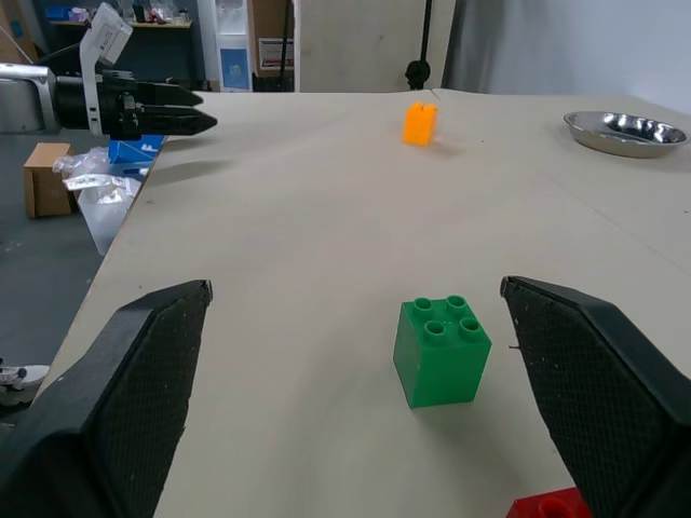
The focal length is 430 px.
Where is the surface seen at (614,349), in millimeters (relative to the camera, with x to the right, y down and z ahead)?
(43, 14, 66)

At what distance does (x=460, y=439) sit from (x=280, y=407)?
0.267ft

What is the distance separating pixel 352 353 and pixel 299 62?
1.154m

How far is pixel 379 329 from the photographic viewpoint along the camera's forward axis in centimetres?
23.9

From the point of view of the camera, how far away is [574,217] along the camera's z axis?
363 mm

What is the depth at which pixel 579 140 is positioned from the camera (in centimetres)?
53.2

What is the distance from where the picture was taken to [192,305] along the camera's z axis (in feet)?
0.298

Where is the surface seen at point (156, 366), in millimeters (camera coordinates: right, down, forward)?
(-31, 18, 71)

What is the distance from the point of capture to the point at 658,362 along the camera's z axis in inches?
2.48

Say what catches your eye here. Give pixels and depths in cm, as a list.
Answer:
- green cube [441, 351]: 17.8 cm

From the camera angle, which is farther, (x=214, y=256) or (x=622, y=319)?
(x=214, y=256)

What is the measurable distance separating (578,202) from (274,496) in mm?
363

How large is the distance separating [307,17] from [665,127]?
0.918m

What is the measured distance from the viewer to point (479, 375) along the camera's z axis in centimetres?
19.0

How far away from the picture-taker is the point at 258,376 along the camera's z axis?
0.209 m

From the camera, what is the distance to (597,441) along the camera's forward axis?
68 mm

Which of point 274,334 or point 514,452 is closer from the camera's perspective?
point 514,452

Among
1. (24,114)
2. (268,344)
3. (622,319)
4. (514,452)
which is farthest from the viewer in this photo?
(24,114)
